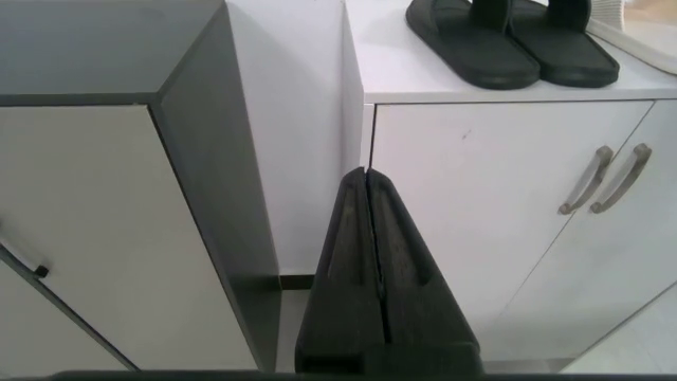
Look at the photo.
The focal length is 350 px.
Q: So how far away from us is the dark cabinet at <201, 191> in this picture?
(a) 178 millimeters
(b) 388 millimeters
(c) 845 millimeters
A: b
Q: What's the depth of pixel <150, 32> in this frame?
(a) 1189 millimeters
(b) 665 millimeters
(c) 372 millimeters
A: c
Q: Work out which of pixel <66, 140> and pixel <606, 313> is closer to the camera.
(a) pixel <66, 140>
(b) pixel <606, 313>
A: a
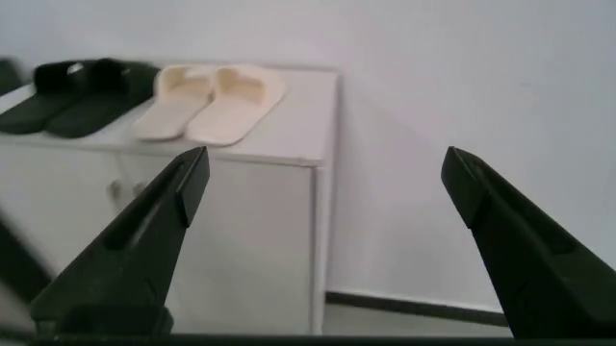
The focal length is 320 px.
Q: So how far away from us is pixel <147, 95> in this picture?
(a) 523 millimeters
(b) 191 millimeters
(c) 316 millimeters
A: a
Q: What's the depth of pixel <130, 95> in this frame?
(a) 500 millimeters
(b) 2420 millimeters
(c) 1100 millimeters
(d) 227 millimeters
A: a
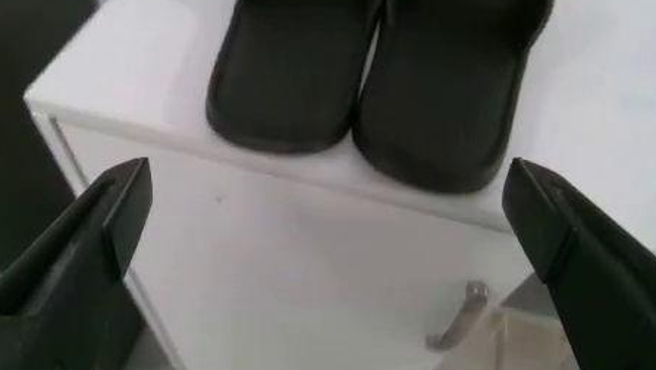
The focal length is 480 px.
Q: So how far away from us is pixel <490, 196> in this picture?
(a) 361 millimeters
(b) 245 millimeters
(c) 166 millimeters
(d) 112 millimeters
A: b
Q: What's the depth of pixel <586, 320> in this frame?
(a) 48 millimeters
(b) 99 millimeters
(c) 23 millimeters
(d) 11 millimeters
A: b
